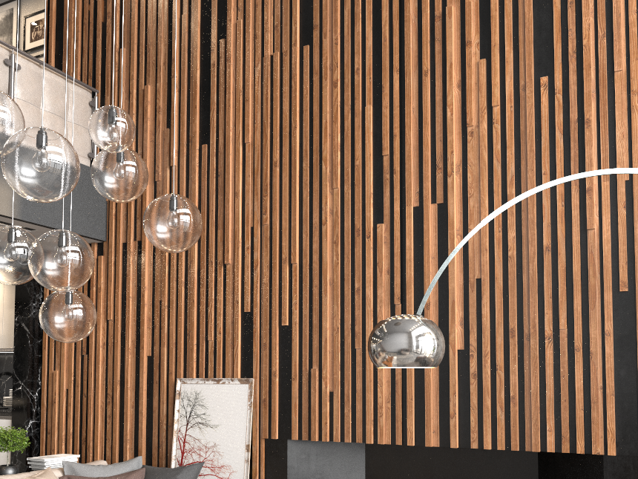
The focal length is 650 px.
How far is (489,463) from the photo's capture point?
171 inches

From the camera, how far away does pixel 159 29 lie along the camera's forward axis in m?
5.85

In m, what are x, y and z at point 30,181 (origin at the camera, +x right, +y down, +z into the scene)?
(-0.90, -0.17, 2.08)

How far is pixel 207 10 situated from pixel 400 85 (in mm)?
1932

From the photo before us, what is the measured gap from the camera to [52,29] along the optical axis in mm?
6493

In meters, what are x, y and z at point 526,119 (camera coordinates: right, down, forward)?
(1.31, -0.75, 4.26)

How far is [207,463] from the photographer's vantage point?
15.6 ft

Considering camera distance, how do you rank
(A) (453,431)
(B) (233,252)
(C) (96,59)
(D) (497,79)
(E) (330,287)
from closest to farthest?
(A) (453,431), (D) (497,79), (E) (330,287), (B) (233,252), (C) (96,59)

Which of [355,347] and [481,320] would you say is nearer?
[481,320]

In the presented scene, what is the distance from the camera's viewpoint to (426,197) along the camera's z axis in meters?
4.44

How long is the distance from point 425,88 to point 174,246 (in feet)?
8.43

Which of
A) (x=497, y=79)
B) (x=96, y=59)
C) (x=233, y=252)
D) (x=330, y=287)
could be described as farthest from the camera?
(x=96, y=59)

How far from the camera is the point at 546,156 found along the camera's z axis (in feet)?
13.6

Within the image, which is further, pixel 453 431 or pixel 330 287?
pixel 330 287

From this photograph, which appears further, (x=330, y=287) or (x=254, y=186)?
(x=254, y=186)

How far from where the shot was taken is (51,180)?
82.5 inches

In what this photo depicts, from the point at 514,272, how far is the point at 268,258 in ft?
6.01

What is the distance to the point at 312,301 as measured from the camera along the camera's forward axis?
186 inches

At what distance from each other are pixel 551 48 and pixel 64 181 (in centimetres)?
328

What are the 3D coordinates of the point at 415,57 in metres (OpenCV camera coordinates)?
(0.67, -1.23, 4.71)

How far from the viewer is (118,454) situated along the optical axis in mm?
5291

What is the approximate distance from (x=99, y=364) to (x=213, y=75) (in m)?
2.59

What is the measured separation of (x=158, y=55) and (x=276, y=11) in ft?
3.78
